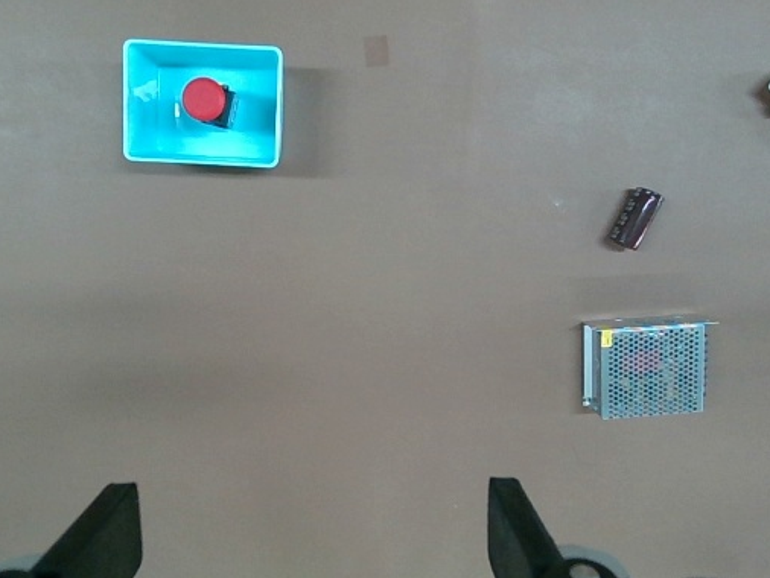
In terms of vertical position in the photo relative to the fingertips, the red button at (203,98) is further up.
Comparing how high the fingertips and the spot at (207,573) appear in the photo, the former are higher.
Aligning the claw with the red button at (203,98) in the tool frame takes 4.9 inches to the left and 7.2 inches up.
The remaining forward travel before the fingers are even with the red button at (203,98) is 14.8 inches.
